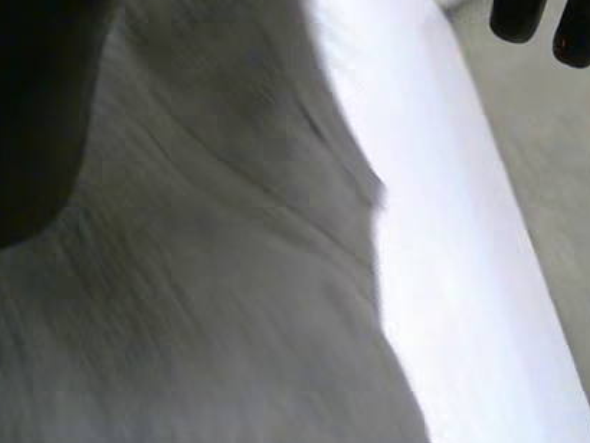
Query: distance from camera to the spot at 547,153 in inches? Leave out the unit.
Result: 26.8
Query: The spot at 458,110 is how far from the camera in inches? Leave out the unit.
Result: 25.7
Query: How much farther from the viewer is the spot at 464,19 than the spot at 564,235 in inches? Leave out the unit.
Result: 7.5
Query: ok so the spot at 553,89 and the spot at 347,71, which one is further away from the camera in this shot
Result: spot at 553,89
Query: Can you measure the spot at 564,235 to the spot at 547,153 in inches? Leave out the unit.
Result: 4.3
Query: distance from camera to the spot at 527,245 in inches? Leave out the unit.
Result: 25.2
